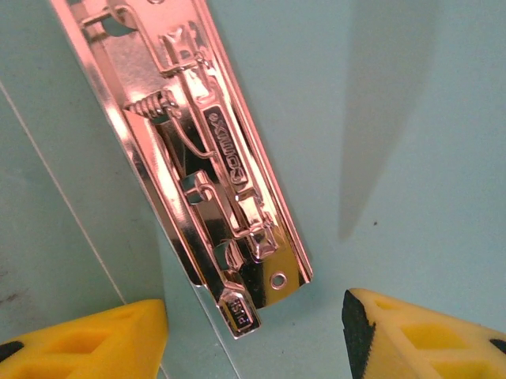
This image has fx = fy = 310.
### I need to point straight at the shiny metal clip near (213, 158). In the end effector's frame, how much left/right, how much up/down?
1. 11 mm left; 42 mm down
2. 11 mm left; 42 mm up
2

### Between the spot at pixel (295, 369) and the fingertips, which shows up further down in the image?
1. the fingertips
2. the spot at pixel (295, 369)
2

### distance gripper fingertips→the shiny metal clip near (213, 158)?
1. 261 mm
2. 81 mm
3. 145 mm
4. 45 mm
4

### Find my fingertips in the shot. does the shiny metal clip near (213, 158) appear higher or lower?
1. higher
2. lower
1

